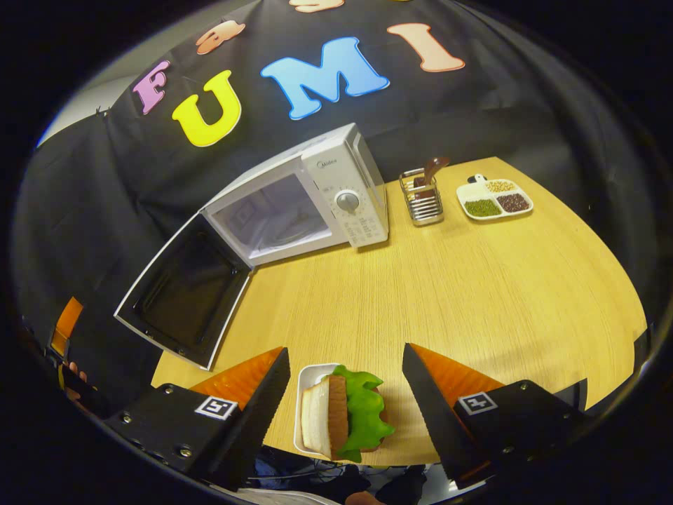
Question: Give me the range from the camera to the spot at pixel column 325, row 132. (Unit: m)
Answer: I'd estimate 0.63 meters.

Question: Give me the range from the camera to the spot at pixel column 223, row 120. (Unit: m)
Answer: I'd estimate 0.60 meters.

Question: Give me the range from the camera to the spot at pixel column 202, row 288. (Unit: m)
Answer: I'd estimate 0.42 meters.

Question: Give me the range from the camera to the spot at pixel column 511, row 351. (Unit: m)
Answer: I'd estimate 0.18 meters.

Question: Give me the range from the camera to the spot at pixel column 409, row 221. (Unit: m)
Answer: I'd estimate 0.48 meters.

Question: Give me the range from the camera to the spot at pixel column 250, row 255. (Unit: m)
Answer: I'd estimate 0.57 meters.

